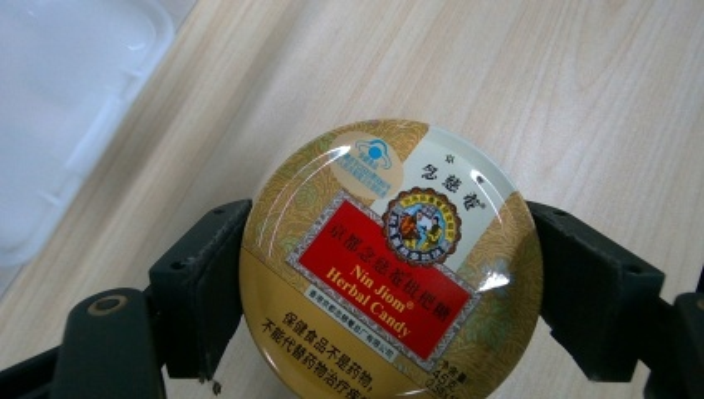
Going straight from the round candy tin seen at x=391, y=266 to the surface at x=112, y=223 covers 0.112 m.
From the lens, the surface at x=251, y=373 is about 0.127 m away.
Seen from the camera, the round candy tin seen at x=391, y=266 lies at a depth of 0.079 m.
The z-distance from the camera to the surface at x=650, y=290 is 0.065 m.
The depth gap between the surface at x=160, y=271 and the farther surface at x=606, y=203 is 0.077 m.
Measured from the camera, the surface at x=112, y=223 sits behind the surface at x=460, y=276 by 0.055 m.
